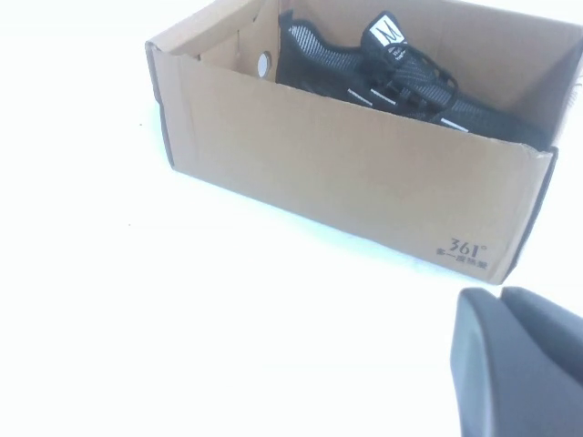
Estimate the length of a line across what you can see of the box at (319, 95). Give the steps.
Real size ≈ 30.7 cm
Edges: (147, 48), (554, 160)
Apparent size = √((554 − 147)² + (160 − 48)²) = 422 px
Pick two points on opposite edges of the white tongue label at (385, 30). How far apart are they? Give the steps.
Real size ≈ 2.5 cm
Edges: (378, 22), (397, 43)
Apparent size = √((397 − 378)² + (43 − 22)²) = 28 px
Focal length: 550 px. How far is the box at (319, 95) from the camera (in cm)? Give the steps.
Depth = focal length × real size / apparent size = 550 × 30.7 / 422 = 40.0 cm
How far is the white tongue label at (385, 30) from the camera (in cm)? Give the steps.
Depth = focal length × real size / apparent size = 550 × 2.5 / 28 = 49.1 cm
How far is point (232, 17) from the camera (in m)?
0.507
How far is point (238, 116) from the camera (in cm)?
43.2
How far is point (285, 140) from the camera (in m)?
0.423
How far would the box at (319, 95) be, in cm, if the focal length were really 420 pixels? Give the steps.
Depth = focal length × real size / apparent size = 420 × 30.7 / 422 = 30.6 cm
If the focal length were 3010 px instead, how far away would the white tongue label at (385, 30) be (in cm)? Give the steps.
Depth = focal length × real size / apparent size = 3010 × 2.5 / 28 = 268.8 cm
